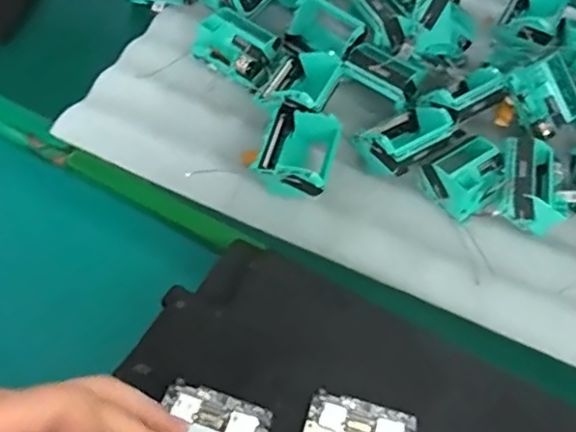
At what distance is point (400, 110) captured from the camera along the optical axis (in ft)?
1.667

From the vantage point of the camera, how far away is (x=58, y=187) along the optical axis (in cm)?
52.8

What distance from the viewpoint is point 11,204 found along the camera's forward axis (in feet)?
1.770

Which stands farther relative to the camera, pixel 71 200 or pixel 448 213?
pixel 71 200

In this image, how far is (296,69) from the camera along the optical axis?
532mm

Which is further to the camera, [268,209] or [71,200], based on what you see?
[71,200]

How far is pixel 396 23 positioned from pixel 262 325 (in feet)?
0.979

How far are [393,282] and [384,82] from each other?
173mm

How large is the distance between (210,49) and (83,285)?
0.810ft

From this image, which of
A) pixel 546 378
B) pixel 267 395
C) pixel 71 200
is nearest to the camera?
pixel 267 395

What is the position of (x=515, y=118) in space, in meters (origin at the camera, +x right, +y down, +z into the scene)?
(0.214, -0.092, 0.537)

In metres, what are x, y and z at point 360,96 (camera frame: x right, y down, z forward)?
(0.068, -0.113, 0.545)

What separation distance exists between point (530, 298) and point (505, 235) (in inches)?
2.11

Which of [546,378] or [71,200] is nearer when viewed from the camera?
[546,378]

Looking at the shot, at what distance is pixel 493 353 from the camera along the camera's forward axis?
427 millimetres

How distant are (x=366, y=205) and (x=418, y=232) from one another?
50 millimetres

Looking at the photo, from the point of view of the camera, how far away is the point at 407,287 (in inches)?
18.03

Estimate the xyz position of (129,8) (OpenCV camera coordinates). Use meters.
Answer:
(-0.156, -0.205, 0.585)

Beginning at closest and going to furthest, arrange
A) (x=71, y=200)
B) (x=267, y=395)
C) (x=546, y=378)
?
(x=267, y=395)
(x=546, y=378)
(x=71, y=200)

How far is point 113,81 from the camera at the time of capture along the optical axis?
528 mm

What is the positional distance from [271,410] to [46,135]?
0.294m

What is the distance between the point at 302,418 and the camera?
359mm

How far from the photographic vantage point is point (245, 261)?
421 mm
